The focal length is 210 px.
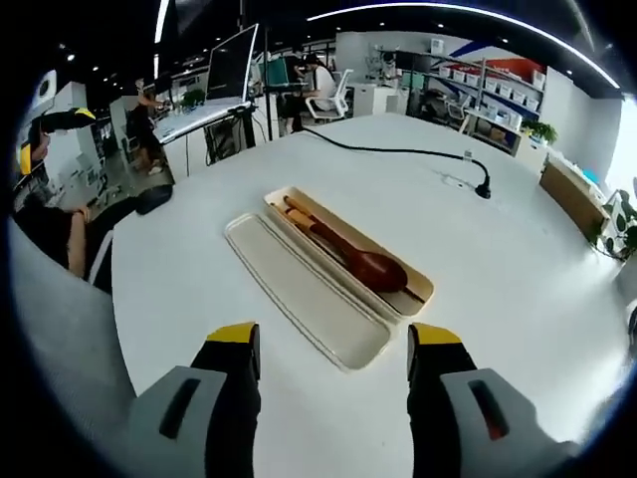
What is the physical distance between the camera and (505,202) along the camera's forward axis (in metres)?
0.347

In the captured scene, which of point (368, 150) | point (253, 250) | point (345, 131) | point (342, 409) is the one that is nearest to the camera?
point (342, 409)

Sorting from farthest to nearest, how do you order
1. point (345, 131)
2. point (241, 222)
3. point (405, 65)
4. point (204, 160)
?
point (405, 65) → point (204, 160) → point (345, 131) → point (241, 222)

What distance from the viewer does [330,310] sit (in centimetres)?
19.5

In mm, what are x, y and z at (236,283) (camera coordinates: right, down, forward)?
(-104, 55, 216)

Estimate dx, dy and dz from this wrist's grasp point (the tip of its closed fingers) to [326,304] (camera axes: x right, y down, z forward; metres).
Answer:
(-0.013, 0.014, 0.072)

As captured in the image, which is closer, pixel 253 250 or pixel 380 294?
pixel 380 294

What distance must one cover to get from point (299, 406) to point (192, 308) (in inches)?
6.03

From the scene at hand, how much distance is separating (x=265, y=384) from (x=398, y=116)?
1.060 metres

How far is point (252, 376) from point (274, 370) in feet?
0.330

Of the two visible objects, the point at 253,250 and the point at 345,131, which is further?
the point at 345,131

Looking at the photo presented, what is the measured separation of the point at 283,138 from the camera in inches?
21.98

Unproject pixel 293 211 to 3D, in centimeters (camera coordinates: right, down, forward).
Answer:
(-5.0, -3.1, 28.9)

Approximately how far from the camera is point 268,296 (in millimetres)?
207

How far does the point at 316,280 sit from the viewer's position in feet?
0.722

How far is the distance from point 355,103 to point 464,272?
334.2 centimetres

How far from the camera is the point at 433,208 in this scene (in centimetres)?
31.7

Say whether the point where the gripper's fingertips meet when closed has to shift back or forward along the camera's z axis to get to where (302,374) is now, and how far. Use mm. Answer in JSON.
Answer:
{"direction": "forward", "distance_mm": 21}

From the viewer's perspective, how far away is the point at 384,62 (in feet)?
8.841

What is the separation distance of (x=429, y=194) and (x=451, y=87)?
4.180 meters

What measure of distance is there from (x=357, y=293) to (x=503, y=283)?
0.204m

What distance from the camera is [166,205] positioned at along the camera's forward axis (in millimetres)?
337

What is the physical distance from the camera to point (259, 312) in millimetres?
192

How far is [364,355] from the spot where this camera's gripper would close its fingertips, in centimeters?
6.4

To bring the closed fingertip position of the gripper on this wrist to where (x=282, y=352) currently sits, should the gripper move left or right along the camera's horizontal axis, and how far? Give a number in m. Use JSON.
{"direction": "left", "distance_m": 0.053}

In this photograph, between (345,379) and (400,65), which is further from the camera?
(400,65)

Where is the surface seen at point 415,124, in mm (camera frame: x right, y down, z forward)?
(360, -454, 737)
